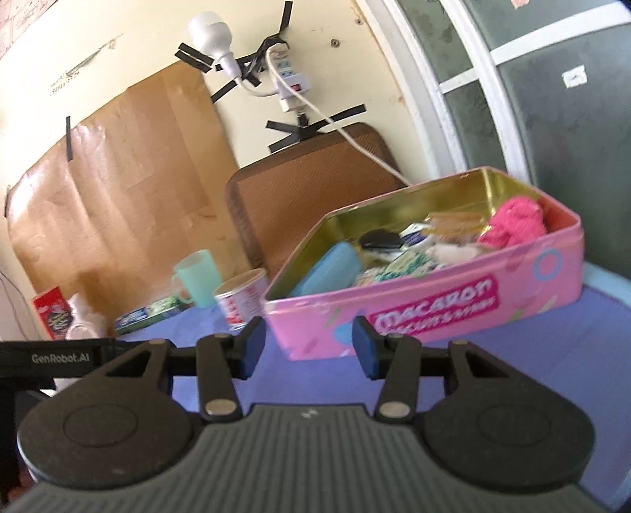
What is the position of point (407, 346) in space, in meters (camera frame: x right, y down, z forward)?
(0.031, 0.029, 0.085)

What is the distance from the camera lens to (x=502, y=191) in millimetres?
382

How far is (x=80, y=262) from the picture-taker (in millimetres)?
631

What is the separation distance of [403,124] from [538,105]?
0.382 metres

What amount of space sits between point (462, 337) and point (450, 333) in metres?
0.011

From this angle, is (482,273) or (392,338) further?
(482,273)

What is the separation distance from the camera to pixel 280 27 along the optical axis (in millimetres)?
541

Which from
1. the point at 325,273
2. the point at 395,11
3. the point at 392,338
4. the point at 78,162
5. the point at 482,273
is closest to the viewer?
the point at 392,338

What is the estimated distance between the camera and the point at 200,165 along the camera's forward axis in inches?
23.77

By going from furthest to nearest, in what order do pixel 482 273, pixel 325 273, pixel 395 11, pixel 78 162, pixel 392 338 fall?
pixel 78 162
pixel 395 11
pixel 325 273
pixel 482 273
pixel 392 338

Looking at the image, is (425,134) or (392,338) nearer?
(392,338)

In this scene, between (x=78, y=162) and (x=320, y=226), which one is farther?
(x=78, y=162)

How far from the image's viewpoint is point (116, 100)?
1.769 feet

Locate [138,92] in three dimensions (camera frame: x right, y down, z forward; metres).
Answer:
(-0.402, -0.383, 0.542)

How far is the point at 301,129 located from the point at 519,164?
1.452 feet

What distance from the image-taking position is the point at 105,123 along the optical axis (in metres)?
0.549

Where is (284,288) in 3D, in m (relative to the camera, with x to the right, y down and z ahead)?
(-0.025, 0.039, 0.323)

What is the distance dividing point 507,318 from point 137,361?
0.824ft

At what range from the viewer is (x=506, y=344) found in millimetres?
182

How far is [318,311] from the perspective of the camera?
0.245 metres

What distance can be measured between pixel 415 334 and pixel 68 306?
0.773 meters

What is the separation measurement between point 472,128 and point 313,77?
0.364 meters

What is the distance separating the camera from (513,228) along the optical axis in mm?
256
